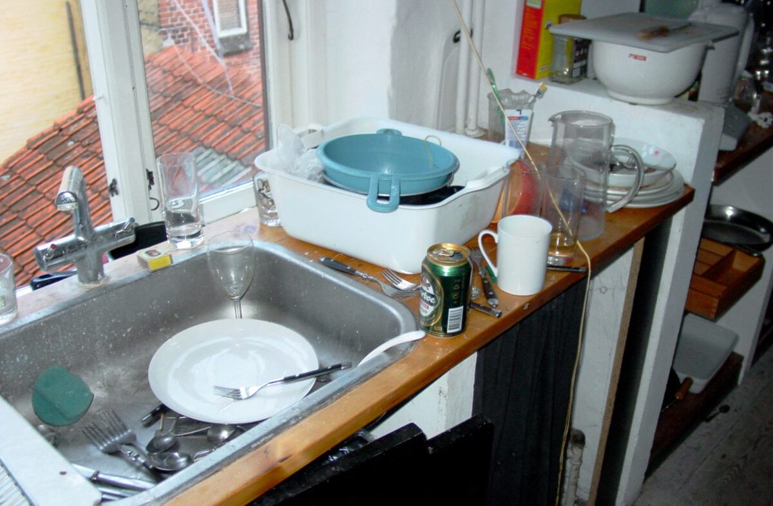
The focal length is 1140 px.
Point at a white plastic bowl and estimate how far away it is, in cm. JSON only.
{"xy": [645, 71], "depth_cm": 211.0}
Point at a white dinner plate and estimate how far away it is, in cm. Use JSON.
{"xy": [231, 368], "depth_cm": 179.7}
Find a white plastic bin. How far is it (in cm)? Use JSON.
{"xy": [401, 224], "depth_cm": 175.8}
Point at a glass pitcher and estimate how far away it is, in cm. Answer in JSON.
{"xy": [592, 161], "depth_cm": 210.5}
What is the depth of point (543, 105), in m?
2.288
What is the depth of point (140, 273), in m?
1.809
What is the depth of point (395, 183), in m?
1.745
